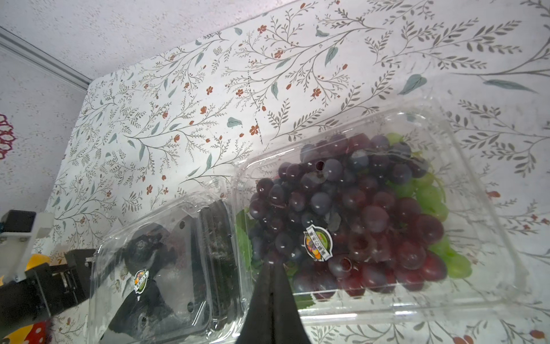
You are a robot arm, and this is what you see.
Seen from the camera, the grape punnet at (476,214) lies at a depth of 0.184 m.
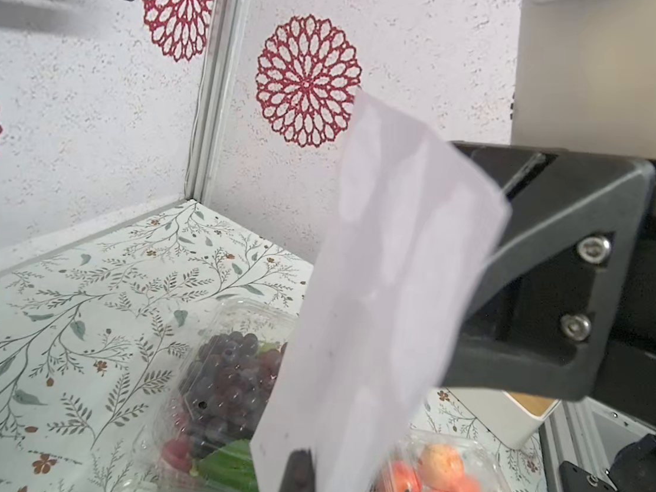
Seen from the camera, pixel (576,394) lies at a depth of 0.109 m.
